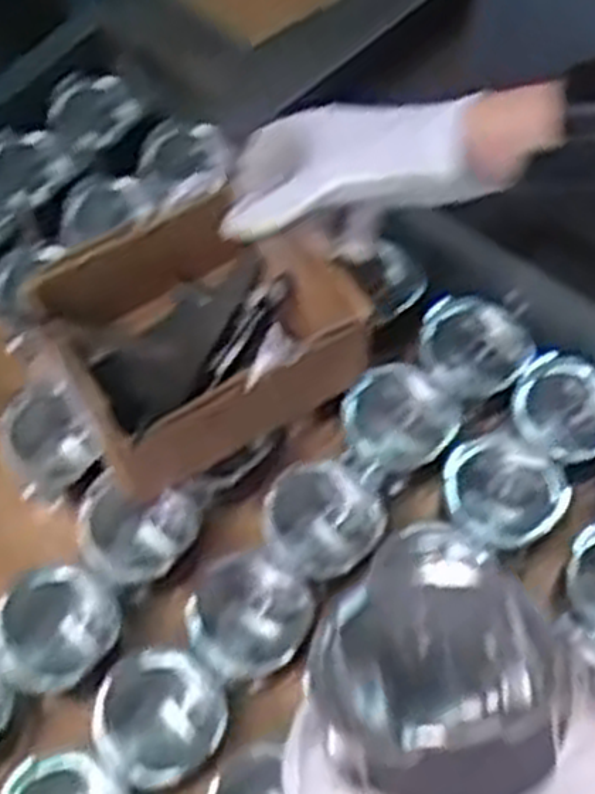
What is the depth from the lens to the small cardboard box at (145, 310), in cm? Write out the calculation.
Edge pixels: (81, 410), (344, 266)
True span parallel to the image plane ~ 20.4 cm
Span in the image = sqrt((344 - 81)**2 + (410 - 266)**2) = 300 px
Focal length ~ 1110 px
Distance from the camera = focal length * true span / span in the image = 1110 * 20.4 / 300 = 75.5 cm
